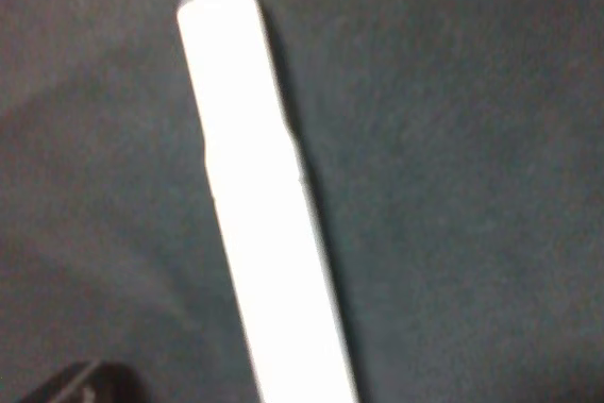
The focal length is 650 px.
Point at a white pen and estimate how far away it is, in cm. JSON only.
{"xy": [253, 165], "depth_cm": 11.7}
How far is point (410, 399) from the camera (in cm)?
13.4
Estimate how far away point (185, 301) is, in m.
0.13
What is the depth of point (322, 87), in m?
0.13
